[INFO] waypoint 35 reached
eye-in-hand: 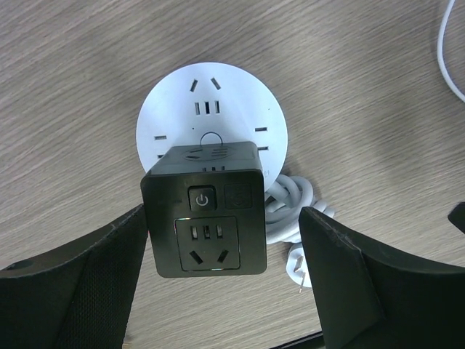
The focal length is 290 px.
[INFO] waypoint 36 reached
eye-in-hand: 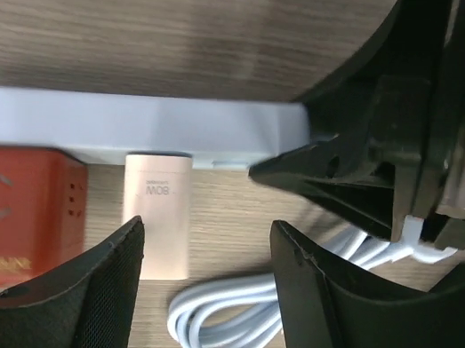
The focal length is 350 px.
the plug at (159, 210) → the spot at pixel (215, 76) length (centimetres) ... 9
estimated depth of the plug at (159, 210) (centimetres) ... 15
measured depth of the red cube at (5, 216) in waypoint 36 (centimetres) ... 13
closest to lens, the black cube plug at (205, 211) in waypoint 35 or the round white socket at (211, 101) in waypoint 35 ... black cube plug
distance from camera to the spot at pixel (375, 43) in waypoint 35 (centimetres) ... 19
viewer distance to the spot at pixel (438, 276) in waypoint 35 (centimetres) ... 5
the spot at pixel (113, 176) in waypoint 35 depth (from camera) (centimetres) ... 23
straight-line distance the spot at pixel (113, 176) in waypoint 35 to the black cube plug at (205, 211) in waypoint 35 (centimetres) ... 13
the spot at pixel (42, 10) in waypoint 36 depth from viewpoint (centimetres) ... 17
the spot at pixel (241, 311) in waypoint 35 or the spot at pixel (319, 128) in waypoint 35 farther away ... spot at pixel (241, 311) in waypoint 35
